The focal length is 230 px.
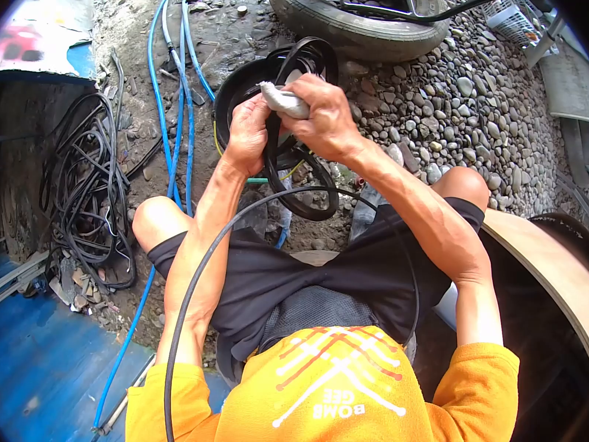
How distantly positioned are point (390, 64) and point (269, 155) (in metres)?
0.613

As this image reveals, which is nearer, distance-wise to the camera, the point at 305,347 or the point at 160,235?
the point at 305,347

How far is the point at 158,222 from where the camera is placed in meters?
0.296

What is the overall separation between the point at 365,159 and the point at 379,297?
0.744ft

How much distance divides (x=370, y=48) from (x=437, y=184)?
0.464 meters

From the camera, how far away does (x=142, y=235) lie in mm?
294

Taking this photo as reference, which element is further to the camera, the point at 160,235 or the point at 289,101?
the point at 160,235

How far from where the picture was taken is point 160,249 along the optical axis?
0.301 meters

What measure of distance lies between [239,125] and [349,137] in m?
0.137

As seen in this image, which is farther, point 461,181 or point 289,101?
point 461,181

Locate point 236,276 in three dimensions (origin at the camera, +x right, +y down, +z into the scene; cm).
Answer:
(-9.9, 9.4, 36.8)

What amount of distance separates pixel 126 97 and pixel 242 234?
0.842 metres

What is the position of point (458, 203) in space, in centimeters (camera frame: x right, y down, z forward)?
(25.1, -2.9, 28.1)

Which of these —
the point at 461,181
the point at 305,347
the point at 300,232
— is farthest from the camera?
the point at 300,232

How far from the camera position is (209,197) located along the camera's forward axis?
0.281 meters

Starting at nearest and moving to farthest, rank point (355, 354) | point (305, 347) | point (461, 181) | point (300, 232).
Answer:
point (355, 354), point (305, 347), point (461, 181), point (300, 232)

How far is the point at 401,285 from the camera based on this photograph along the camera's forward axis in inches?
12.49

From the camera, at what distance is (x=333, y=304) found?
0.355 metres

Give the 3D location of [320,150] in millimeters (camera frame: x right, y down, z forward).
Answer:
(31, -83, 257)

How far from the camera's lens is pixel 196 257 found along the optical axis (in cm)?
27.7

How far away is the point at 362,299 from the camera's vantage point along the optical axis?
1.201 ft

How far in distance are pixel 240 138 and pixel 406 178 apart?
0.208 m

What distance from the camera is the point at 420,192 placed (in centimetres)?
24.3
